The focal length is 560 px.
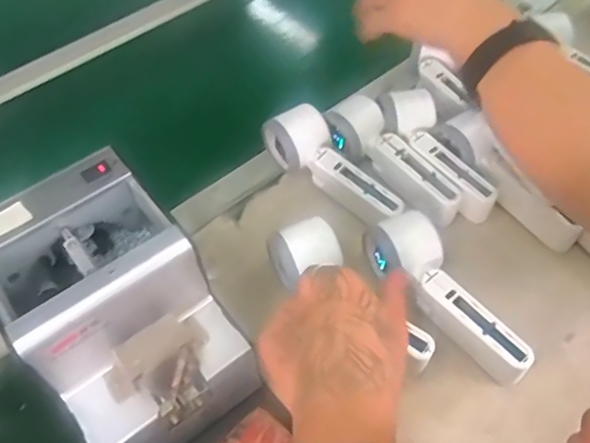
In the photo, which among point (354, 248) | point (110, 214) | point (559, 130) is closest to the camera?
point (559, 130)

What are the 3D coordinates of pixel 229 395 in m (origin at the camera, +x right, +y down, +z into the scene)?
(-0.047, 0.126, 0.406)

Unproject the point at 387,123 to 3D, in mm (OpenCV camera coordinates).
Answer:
(93, -98, 564)

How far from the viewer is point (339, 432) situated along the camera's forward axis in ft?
1.032

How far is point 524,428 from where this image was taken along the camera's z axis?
0.418 metres

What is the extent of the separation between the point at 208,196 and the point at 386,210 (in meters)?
0.186

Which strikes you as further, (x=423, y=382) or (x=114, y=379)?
(x=423, y=382)

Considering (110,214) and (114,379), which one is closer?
(114,379)

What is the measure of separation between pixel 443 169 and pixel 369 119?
0.297ft

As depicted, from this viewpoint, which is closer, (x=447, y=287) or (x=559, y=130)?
(x=559, y=130)

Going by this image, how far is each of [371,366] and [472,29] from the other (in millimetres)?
276

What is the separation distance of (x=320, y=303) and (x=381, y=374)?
2.25 inches

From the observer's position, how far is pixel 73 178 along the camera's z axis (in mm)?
403

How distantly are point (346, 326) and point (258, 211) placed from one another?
0.753ft

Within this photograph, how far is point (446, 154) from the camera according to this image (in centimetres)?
53.8

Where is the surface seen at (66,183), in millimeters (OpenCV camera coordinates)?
(-164, -27, 401)

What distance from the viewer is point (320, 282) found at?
0.364m

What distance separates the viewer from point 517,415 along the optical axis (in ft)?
1.389

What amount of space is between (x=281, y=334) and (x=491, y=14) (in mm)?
298

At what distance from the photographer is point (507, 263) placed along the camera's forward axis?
0.519m

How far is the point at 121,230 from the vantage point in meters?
0.443

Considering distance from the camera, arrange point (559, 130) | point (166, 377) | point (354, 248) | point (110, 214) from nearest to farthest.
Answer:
1. point (559, 130)
2. point (166, 377)
3. point (110, 214)
4. point (354, 248)

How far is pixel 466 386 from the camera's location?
0.439 meters
